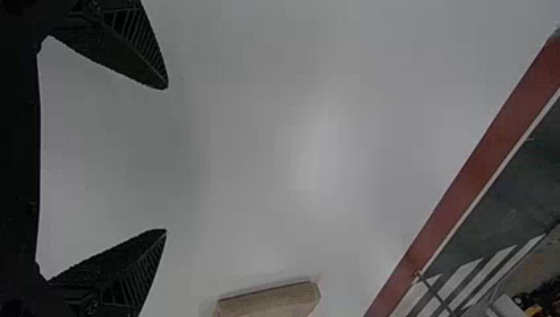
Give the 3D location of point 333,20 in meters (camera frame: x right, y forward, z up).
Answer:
(0.043, 0.231, 0.111)

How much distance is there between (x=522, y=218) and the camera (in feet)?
12.037

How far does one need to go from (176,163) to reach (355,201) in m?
0.253

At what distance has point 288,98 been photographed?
25.6cm

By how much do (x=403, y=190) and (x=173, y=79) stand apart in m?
0.366

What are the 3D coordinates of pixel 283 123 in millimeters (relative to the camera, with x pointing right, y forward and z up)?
(3, 270, 32)

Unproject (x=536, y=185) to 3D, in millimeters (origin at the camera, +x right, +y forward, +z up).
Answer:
(2876, 3172, -316)

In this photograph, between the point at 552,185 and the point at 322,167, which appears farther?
the point at 552,185

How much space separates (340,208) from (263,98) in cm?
21.3

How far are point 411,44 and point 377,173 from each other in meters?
0.168

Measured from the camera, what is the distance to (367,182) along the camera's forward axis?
0.385 metres

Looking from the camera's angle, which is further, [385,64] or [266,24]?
[385,64]

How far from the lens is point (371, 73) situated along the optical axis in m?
0.278

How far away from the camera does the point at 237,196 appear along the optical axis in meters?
0.301

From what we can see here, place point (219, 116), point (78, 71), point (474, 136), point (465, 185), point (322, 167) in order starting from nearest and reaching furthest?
point (78, 71) < point (219, 116) < point (322, 167) < point (474, 136) < point (465, 185)

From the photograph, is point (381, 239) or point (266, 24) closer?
point (266, 24)

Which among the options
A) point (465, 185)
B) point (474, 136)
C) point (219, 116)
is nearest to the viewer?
point (219, 116)

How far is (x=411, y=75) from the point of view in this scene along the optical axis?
30.1 cm

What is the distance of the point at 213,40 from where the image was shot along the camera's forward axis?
0.666 feet

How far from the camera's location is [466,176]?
7.866ft

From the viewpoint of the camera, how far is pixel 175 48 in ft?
0.641

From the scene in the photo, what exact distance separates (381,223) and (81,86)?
43.8 cm

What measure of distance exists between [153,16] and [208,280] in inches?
12.30
